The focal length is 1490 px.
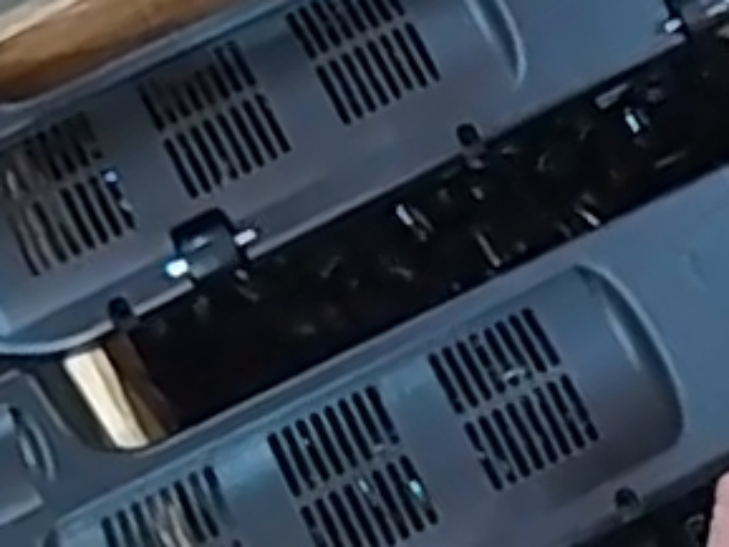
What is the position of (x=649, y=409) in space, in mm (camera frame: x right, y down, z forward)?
(114, 55, 588)

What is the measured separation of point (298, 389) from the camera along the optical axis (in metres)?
0.611

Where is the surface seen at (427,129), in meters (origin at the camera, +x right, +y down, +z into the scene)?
(0.027, -0.061, 0.635)

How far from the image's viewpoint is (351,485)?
23.19 inches

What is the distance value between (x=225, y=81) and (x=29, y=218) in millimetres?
99

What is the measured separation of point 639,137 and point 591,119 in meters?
0.030

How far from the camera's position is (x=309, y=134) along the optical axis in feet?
2.087

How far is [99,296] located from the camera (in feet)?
2.073

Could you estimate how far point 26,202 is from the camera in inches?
25.30

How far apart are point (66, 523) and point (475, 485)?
0.527ft

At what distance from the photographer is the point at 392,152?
63.5 cm

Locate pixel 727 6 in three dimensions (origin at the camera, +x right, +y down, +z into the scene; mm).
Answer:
(159, -117, 635)

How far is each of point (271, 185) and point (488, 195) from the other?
0.157 meters

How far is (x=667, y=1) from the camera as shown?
0.641 metres

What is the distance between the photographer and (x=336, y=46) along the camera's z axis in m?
0.644

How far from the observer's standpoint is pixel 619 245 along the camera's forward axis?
2.010ft
